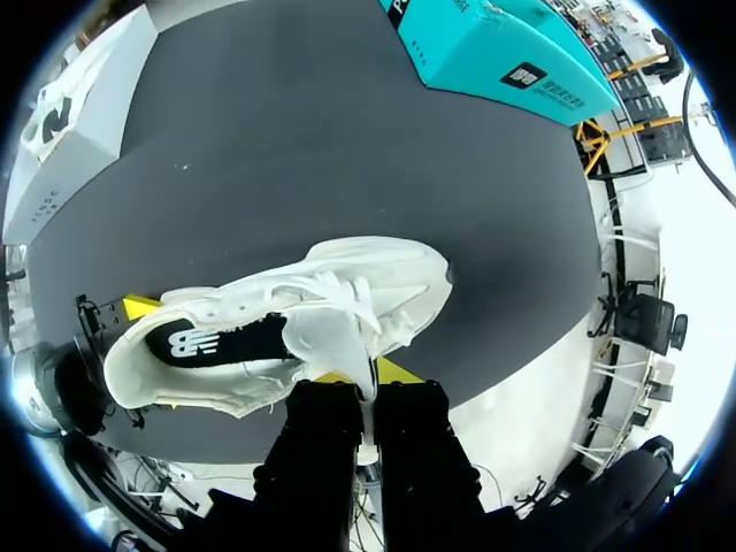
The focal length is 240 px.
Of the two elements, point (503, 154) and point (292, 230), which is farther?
point (503, 154)

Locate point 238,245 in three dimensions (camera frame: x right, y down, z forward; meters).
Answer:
(-0.121, -0.024, 0.202)

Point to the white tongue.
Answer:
[336,336]

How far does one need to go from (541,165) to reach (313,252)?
1.220ft

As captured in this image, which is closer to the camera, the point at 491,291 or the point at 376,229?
the point at 376,229

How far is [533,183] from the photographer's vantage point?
288mm

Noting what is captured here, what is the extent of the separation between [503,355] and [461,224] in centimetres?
18.8

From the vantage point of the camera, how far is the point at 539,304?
29.8cm

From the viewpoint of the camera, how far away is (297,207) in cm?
21.4

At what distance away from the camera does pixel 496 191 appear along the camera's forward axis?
0.268 metres

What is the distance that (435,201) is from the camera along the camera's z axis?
0.809 ft

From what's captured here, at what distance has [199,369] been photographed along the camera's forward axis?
0.163m

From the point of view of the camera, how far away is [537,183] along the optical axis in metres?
0.291

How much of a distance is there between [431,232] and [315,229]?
4.64 inches

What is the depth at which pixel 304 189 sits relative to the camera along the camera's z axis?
21.4 centimetres

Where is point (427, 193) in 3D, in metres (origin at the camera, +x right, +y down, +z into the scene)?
(0.061, -0.082, 0.244)

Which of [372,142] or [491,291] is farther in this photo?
[491,291]

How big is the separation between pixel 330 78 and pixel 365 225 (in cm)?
18.4
